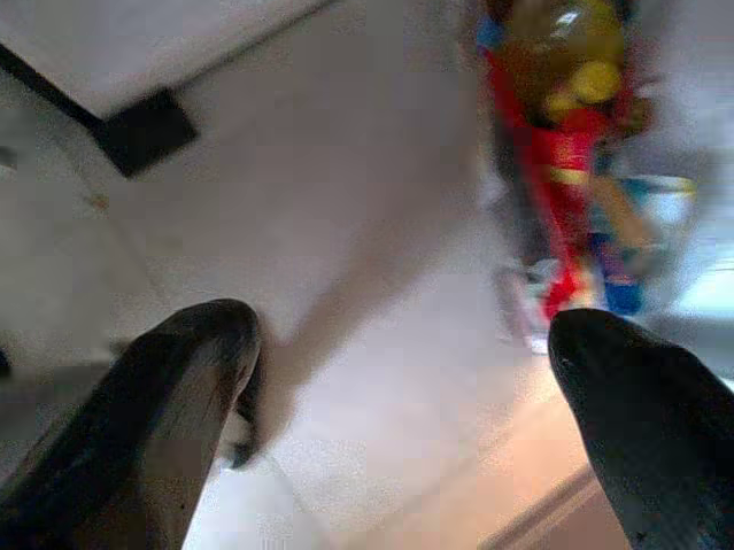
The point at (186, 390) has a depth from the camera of 0.068 m.
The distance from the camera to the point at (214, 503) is 0.637 m.
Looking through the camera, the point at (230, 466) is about 0.643 m away.
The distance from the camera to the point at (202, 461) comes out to 0.077 m.
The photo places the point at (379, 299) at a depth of 0.657 m.
